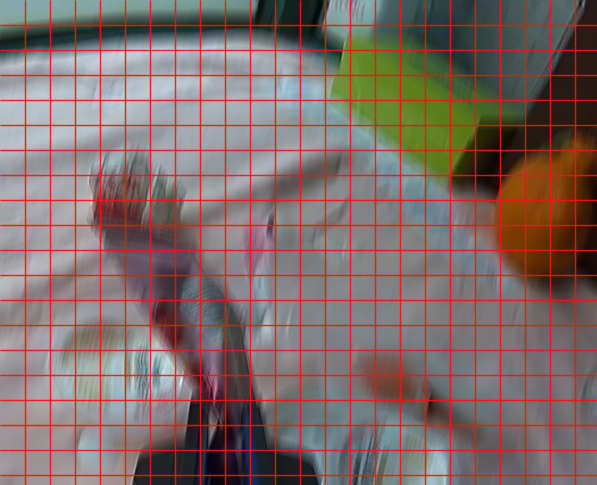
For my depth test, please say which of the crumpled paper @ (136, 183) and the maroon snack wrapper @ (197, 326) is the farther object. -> the crumpled paper
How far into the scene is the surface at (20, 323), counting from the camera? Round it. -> 9in
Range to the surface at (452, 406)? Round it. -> 11in
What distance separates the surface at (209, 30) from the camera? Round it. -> 26in
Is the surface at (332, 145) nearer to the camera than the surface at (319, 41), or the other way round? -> the surface at (332, 145)
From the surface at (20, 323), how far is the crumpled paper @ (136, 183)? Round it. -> 4in
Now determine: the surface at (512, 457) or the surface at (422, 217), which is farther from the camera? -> the surface at (422, 217)
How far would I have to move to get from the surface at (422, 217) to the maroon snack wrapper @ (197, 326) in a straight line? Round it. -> 15in
